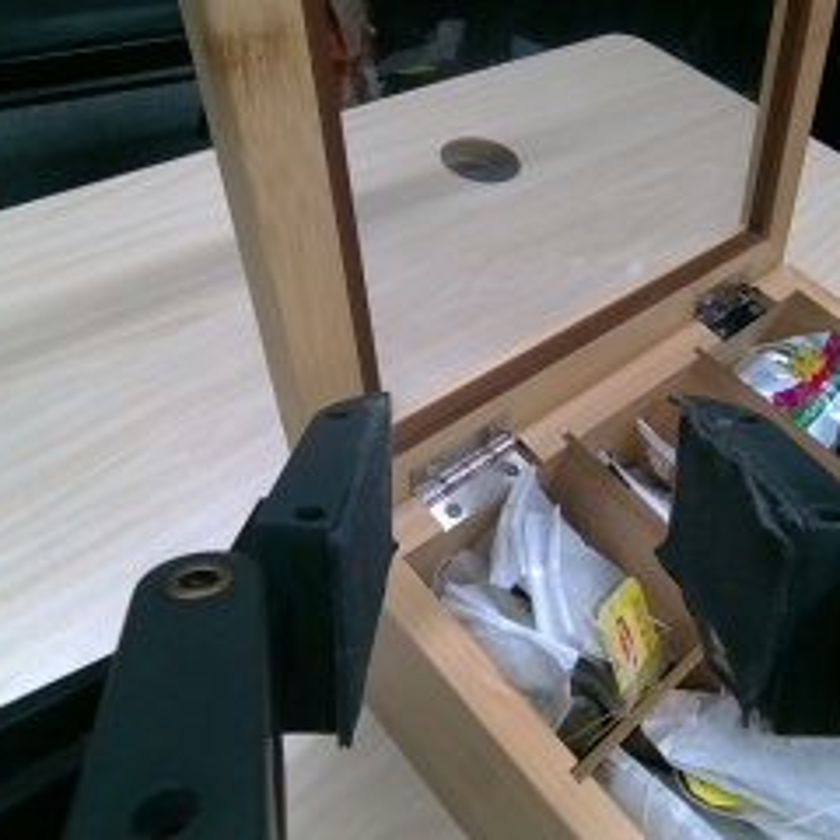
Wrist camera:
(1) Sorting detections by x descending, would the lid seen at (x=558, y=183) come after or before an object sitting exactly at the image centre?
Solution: before
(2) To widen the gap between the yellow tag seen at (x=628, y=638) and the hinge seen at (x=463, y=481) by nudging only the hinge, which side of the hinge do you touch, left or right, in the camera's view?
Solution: right
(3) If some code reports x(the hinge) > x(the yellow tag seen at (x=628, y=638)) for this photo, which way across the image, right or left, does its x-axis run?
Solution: left
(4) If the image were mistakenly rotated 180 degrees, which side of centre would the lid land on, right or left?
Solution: left
